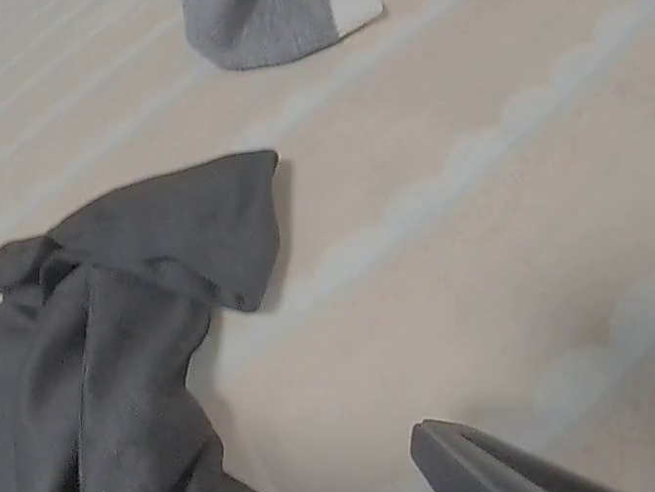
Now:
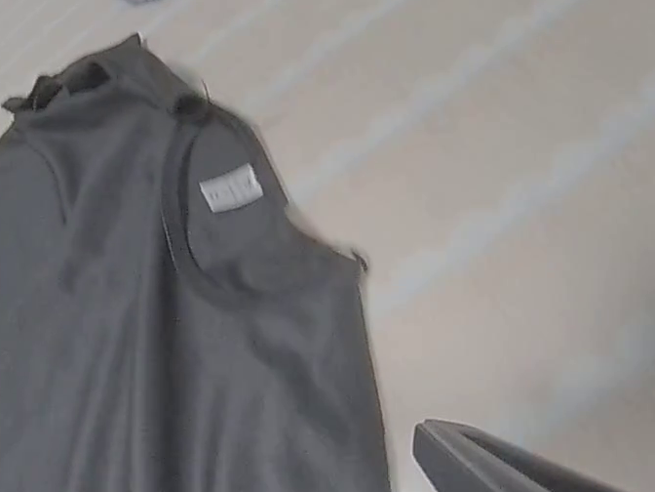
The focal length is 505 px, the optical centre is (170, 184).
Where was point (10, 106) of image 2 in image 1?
[2, 265]
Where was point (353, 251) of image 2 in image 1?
out of view
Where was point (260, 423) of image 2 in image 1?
out of view
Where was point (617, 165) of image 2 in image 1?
out of view
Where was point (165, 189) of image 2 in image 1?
out of view
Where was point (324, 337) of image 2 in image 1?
out of view
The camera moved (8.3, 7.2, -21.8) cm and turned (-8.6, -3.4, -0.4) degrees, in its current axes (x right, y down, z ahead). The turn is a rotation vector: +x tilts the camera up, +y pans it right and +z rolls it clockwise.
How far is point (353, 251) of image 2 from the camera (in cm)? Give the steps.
In image 1: out of view, so can't triangulate
Depth: about 22.4 cm
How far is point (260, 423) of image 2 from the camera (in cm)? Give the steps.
In image 1: out of view, so can't triangulate
Depth: about 20.3 cm
